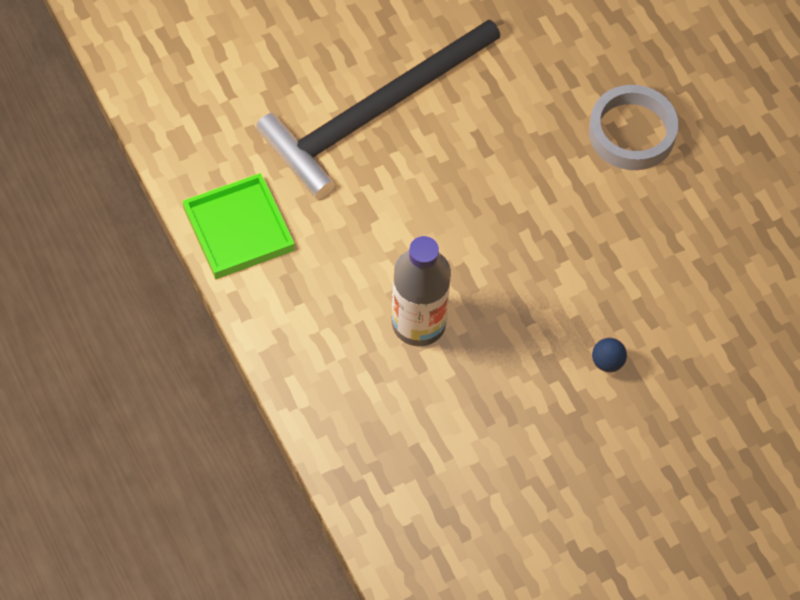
[request] Not the pixel distance, the real one: how far is the spot at (339, 385) from the hammer seen at (366, 110)? Reply in plain English.
[reply] Around 0.33 metres, point to point.
[request] Depth of the spot at (438, 75) from the viewer? Reply in plain English.
[reply] Roughly 2.65 metres from the viewpoint.
[request] What depth would a depth sensor at the camera report for the tray seen at (238, 226)? Reply in plain English.
[reply] It's 2.56 metres away.
[request] Work out how far the spot at (339, 385) is from the camera's viewpoint. Reply in plain English.
[reply] Around 2.48 metres.
[request] What's the distance from my viewpoint to the spot at (461, 250)? Reply in plain English.
[reply] Looks like 2.56 metres.
[request] camera to the spot at (212, 223) distance pls
Reply in plain English.
[reply] I'd say 2.57 metres.
